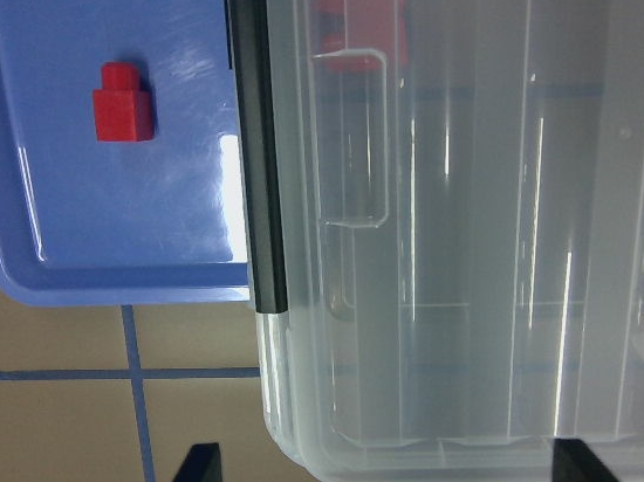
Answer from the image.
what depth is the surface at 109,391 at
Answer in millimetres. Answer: 502 millimetres
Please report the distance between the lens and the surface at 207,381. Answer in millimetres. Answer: 494 millimetres
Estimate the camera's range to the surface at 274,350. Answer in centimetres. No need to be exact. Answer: 29 centimetres
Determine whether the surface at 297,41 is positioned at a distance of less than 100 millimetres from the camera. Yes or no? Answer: No
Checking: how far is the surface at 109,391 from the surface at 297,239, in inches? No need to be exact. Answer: 13 inches
